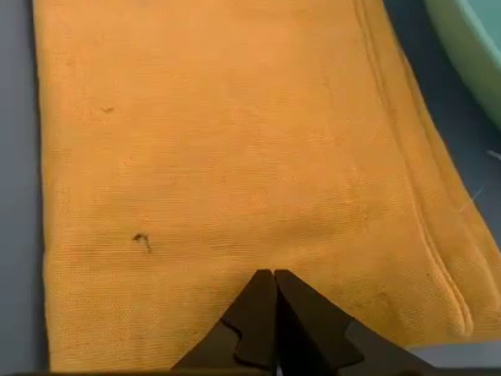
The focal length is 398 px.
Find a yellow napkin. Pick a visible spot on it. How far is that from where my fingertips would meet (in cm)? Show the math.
Where the fingertips would meet: at (269, 282), depth ≈ 11.0 cm
Yellow napkin: at (229, 162), depth ≈ 11.4 cm
Ahead = object depth - fingertip depth = 11.4 - 11.0 = 0.4 cm
Right of the fingertips ≈ -1.1 cm
Down from the fingertips ≈ -3.4 cm
Total distance = √(ahead² + right² + down²) = √(0.4² + (-1.1)² + (-3.4)²) = 3.6 cm
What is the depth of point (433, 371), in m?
0.04
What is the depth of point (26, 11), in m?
0.13
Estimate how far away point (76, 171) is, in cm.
10.9
